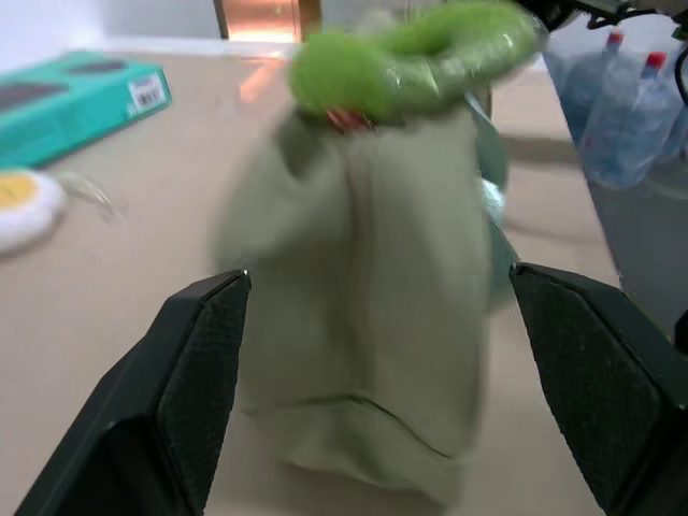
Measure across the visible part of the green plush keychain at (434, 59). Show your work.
Actual size ≈ 8.3 cm
Opposite edges: (293, 92), (544, 34)
Size in the image = √((544 - 293)² + (92 - 34)²) = 258 px
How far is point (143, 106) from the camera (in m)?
0.488
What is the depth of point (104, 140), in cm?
46.0
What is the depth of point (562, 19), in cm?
28.3
